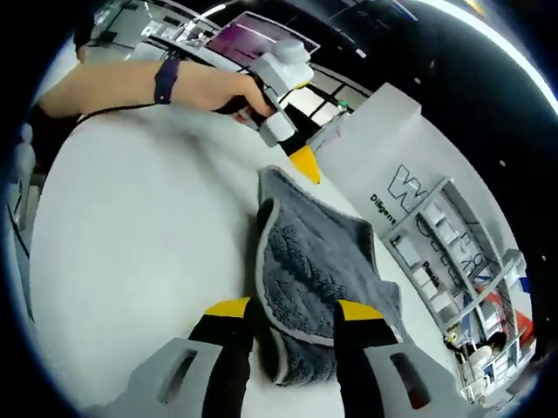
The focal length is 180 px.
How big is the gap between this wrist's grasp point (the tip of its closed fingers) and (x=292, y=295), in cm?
1.6

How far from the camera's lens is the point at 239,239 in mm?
170

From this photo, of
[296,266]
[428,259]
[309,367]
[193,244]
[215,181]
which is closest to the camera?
[309,367]

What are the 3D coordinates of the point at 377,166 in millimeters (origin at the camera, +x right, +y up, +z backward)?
(1316, 765, -2485)

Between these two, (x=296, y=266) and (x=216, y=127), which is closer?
(x=296, y=266)

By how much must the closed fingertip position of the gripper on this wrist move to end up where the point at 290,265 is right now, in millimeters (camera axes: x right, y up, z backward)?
(-11, 14, -27)

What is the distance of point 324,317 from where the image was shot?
0.14 m

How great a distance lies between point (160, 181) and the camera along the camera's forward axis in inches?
5.43

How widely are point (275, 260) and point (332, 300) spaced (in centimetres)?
6.7

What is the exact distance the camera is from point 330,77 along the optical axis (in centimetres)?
331.6

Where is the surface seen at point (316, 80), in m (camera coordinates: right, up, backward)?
(0.627, 3.312, -3.503)

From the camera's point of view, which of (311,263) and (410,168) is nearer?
(311,263)

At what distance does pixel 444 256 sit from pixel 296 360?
301.5cm

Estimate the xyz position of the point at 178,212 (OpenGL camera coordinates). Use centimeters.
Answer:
(-9.4, 0.4, -13.4)

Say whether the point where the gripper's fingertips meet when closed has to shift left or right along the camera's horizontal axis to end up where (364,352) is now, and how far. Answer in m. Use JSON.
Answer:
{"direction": "right", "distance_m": 0.021}

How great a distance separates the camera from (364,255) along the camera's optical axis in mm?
425

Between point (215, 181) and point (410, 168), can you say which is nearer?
point (215, 181)

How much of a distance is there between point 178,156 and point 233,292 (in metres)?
0.17

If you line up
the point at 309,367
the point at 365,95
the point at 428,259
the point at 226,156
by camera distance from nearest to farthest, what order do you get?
the point at 309,367 < the point at 226,156 < the point at 428,259 < the point at 365,95

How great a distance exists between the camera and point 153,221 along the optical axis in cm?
10.8

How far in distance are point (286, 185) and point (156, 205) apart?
0.871 ft

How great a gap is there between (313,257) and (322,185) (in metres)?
0.67

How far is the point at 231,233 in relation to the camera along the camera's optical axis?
168 mm

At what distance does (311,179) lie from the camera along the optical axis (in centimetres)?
21.6

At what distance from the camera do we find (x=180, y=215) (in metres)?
0.13

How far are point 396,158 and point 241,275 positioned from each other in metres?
2.93

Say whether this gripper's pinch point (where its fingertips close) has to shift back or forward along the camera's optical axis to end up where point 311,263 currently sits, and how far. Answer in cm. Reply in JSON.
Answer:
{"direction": "forward", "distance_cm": 3.2}
